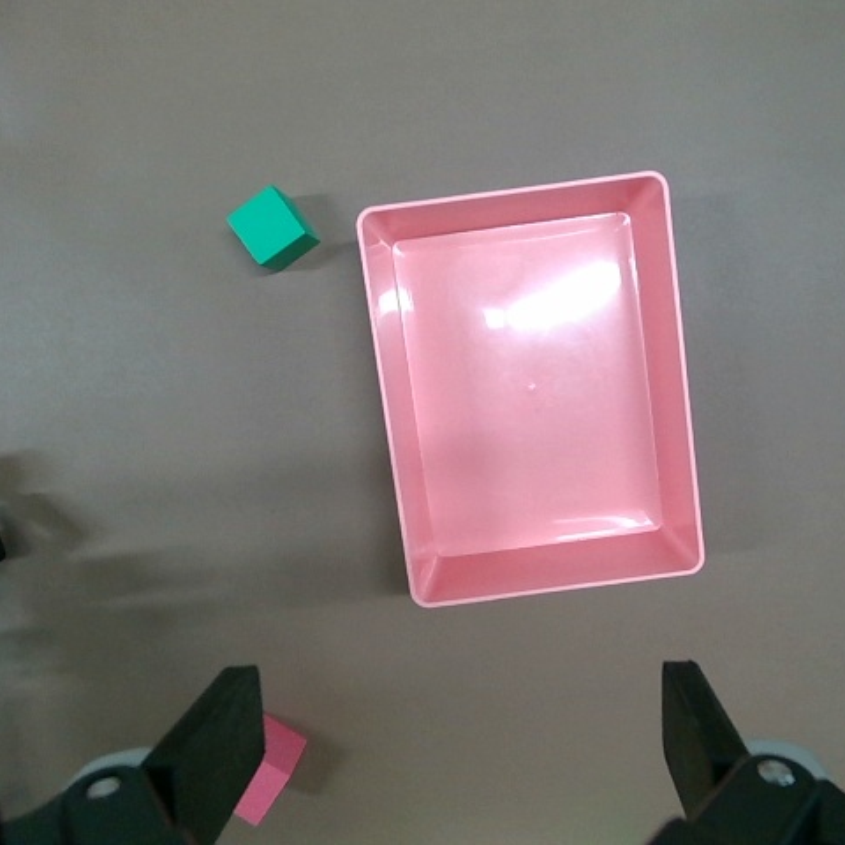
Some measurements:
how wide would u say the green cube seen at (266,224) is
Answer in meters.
Looks like 0.055 meters.
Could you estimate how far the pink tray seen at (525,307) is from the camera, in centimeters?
Around 62.3 centimeters.
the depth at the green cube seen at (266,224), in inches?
Depth: 22.3 inches.
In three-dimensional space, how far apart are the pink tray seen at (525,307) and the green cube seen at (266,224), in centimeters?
Somewhere around 23.2 centimeters.
